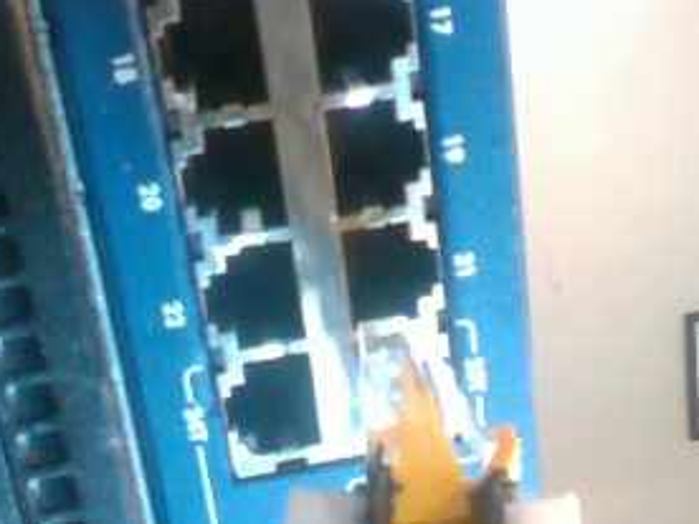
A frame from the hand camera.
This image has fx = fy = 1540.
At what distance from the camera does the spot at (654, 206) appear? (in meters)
About 4.189 meters
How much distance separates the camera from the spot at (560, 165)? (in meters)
About 4.118 meters
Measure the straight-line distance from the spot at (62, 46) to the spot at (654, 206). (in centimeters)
About 413.6 centimeters
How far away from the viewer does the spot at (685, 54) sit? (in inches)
About 155.7 inches
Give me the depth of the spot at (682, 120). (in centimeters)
About 404.2 centimeters
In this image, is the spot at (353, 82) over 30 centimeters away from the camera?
No
